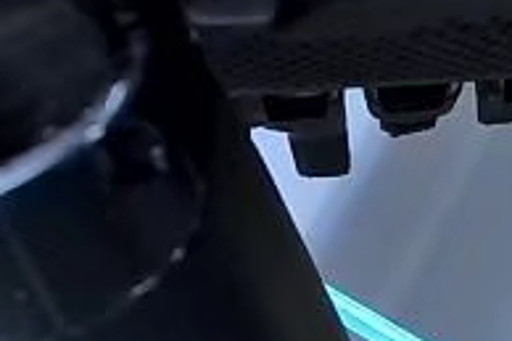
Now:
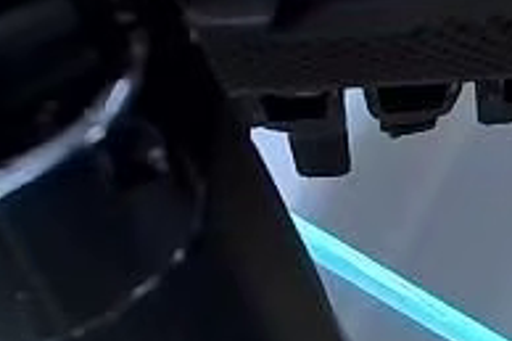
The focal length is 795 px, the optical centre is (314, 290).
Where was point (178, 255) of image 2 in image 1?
on the gripper
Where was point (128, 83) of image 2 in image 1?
on the gripper
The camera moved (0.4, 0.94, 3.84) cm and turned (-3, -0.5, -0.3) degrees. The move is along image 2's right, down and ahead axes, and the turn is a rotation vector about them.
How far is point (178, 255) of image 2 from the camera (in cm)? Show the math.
Same point in image 1: it moves with the camera, so can't triangulate
Depth by eye ≈ 5.8 cm
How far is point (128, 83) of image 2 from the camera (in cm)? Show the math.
Same point in image 1: it moves with the camera, so can't triangulate
Depth by eye ≈ 5.6 cm
